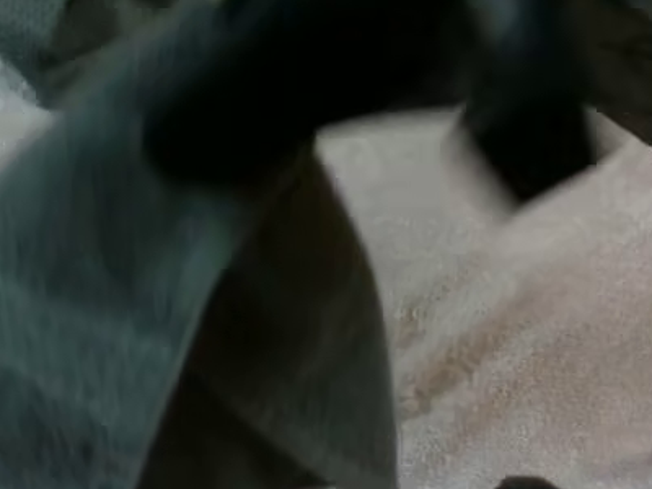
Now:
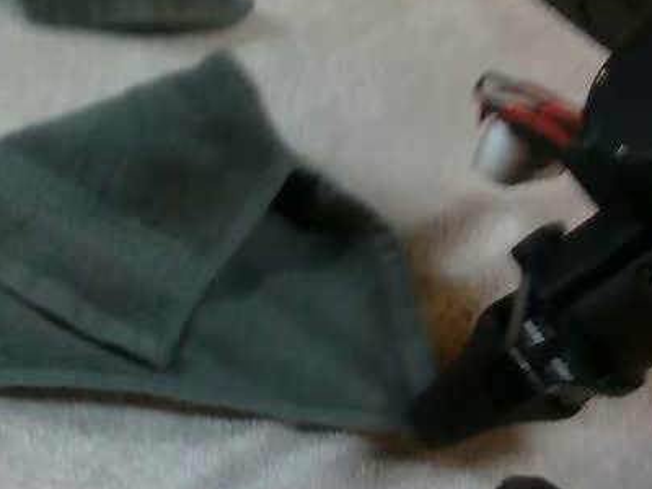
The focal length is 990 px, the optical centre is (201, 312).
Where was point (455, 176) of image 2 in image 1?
[454, 238]
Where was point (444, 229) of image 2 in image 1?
[444, 290]
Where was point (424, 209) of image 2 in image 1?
[425, 271]
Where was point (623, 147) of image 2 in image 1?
moved
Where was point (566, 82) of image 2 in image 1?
hidden
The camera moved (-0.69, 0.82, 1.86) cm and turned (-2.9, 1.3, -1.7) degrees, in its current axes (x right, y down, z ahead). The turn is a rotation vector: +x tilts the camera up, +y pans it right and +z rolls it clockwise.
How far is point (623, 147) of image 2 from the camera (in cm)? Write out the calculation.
Same point in image 1: it moved, so can't triangulate
Depth by eye ≈ 30.0 cm
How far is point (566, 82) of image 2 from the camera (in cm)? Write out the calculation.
Same point in image 1: hidden, so can't triangulate
Depth by eye ≈ 63.4 cm
